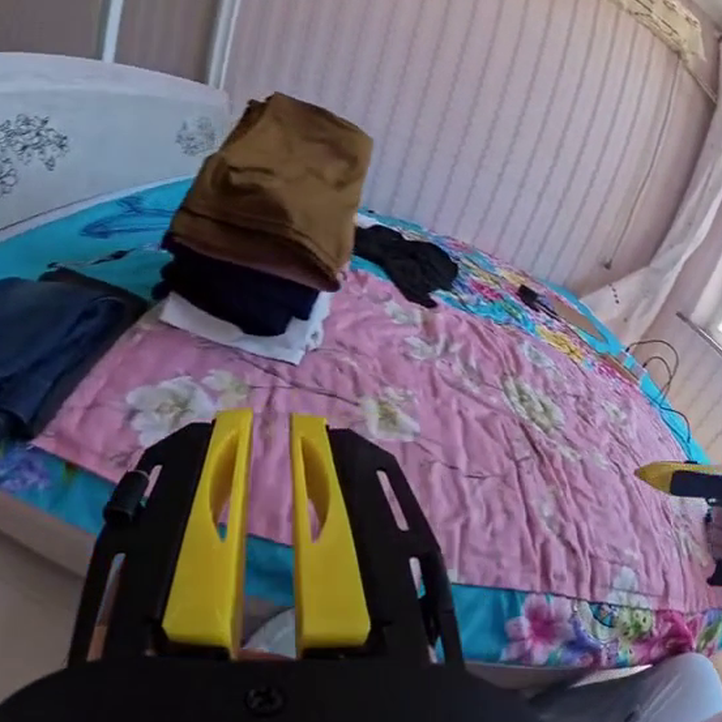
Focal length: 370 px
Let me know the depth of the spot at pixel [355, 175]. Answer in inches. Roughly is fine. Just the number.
25
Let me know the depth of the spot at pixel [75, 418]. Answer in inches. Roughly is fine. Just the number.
15
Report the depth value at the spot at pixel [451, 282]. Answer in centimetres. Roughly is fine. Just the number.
143
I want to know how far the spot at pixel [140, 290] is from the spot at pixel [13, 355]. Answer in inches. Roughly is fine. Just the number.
16
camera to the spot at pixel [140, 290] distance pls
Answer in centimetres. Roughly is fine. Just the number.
70
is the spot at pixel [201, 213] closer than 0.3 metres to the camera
No
